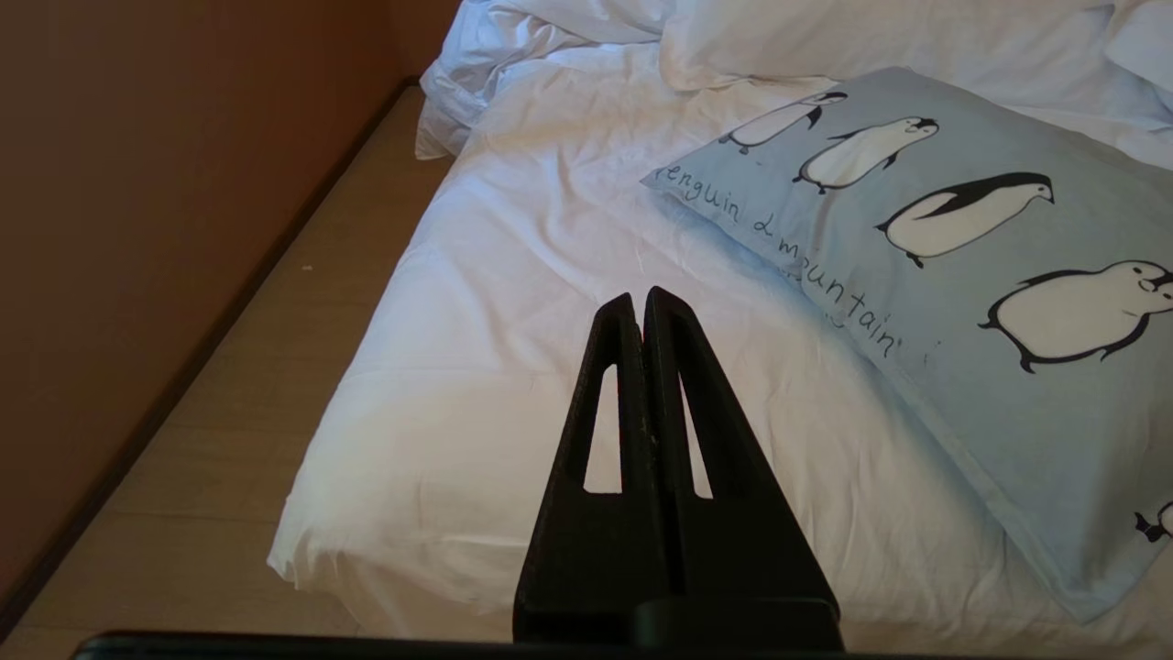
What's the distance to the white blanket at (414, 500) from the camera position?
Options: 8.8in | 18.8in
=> 18.8in
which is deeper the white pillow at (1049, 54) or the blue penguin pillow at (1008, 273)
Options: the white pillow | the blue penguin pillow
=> the white pillow
